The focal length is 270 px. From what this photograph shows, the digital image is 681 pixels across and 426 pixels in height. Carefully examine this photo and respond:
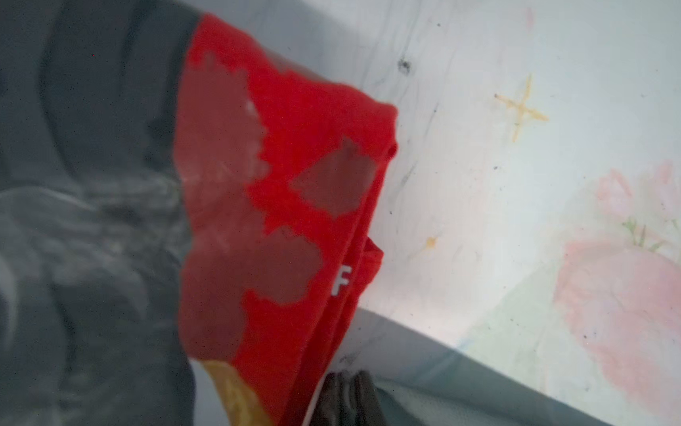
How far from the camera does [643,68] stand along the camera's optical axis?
0.15 metres

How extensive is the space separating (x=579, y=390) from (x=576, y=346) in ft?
0.07

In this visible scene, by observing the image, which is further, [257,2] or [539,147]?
[539,147]

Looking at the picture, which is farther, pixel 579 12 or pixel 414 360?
pixel 579 12

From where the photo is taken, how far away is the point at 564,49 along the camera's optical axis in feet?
0.45

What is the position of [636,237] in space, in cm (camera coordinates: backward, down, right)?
(-14.3, 1.3, 16.5)

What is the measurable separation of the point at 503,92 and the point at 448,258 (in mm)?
80

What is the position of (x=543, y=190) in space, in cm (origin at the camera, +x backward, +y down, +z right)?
(-13.3, -1.0, 10.3)

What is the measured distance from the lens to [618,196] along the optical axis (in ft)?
0.46

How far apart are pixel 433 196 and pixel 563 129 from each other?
80mm

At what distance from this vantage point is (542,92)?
5.27 inches

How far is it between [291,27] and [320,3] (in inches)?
0.62

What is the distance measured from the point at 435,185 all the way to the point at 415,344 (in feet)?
0.23

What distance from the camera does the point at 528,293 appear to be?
0.13 meters

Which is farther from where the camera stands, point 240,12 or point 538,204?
point 538,204

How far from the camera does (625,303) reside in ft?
0.46

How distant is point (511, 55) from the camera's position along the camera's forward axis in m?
0.13

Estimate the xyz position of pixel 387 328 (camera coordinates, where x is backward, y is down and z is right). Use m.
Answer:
(-0.116, 0.048, 0.021)

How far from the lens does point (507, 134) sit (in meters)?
0.13

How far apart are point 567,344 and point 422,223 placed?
103 mm

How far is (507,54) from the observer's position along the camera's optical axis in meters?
0.13
